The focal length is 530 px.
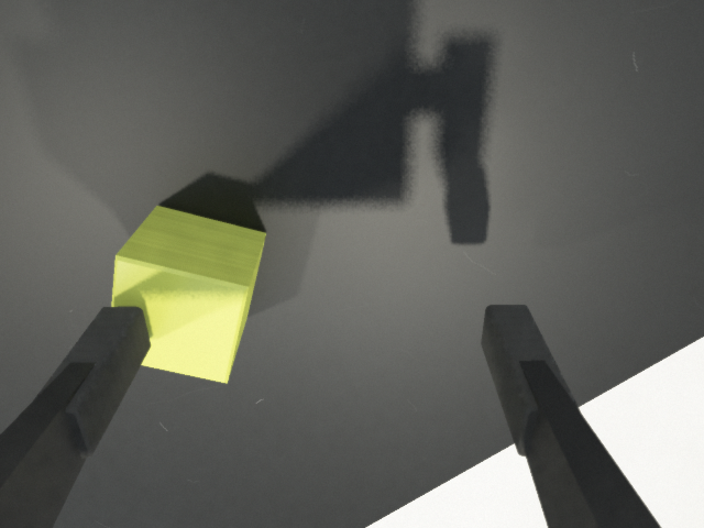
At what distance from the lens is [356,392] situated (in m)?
0.180

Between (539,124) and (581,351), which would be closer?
(539,124)

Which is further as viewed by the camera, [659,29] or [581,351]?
[581,351]

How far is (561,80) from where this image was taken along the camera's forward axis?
5.15 inches

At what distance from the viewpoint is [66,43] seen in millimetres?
127

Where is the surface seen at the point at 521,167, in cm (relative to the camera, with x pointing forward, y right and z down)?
(14.2, 4.5, -2.5)

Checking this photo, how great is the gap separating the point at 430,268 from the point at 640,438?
0.347 feet

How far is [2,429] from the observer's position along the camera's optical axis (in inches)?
7.42

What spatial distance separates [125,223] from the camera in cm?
15.0

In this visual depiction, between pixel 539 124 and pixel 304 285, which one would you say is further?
pixel 304 285

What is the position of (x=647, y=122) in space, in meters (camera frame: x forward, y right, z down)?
(0.136, 0.075, -0.036)

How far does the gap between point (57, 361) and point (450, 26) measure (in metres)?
0.155

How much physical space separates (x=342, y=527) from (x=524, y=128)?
167 mm

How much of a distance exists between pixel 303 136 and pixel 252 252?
0.033 m

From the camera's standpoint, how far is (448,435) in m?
0.189

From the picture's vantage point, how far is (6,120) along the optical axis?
0.446 ft

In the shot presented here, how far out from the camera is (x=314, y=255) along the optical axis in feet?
0.507

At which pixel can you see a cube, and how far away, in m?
(189, 288), 0.124 m
